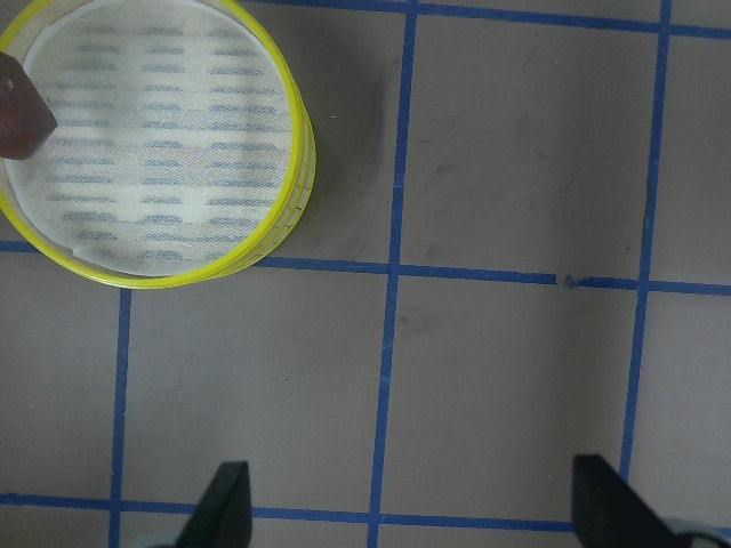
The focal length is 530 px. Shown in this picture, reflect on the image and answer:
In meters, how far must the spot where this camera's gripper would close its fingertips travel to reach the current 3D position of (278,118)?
0.299

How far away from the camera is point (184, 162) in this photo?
394mm

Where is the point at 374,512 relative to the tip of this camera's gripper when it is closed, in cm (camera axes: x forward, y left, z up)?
(34.3, 0.9, -17.0)

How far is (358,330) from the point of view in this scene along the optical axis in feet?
1.617

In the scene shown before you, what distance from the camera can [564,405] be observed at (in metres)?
0.504

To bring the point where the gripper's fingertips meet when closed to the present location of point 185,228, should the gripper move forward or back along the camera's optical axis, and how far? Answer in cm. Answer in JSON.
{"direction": "forward", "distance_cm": 23.7}

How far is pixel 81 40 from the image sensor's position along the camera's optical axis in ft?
1.256

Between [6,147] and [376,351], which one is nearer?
[6,147]

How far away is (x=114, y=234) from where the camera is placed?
39.5cm

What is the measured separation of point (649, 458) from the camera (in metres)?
0.509

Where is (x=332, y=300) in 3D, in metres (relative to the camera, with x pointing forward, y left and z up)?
(0.491, 0.037, -0.028)

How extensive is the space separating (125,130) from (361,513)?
1.291 ft

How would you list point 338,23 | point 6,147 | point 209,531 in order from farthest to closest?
point 338,23
point 6,147
point 209,531

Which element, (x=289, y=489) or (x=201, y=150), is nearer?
(x=201, y=150)

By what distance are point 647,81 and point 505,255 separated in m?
0.207

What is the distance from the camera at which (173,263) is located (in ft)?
1.299

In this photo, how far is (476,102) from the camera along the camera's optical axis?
1.588ft

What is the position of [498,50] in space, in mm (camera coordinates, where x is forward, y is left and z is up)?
(482, -115, 201)

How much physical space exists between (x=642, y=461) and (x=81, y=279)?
1.827 feet

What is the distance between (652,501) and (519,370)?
0.615 ft

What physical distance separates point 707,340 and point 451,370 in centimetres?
24.8

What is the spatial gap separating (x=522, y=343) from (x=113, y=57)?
1.367 feet

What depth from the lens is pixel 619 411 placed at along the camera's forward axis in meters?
0.506

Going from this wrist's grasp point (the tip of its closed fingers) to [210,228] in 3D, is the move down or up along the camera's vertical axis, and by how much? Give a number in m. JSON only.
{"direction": "up", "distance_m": 0.091}

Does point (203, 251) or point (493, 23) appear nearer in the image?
point (203, 251)

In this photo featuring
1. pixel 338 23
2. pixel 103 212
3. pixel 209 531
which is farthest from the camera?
pixel 338 23

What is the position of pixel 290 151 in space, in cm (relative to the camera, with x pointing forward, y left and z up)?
(39.0, 6.0, 8.8)
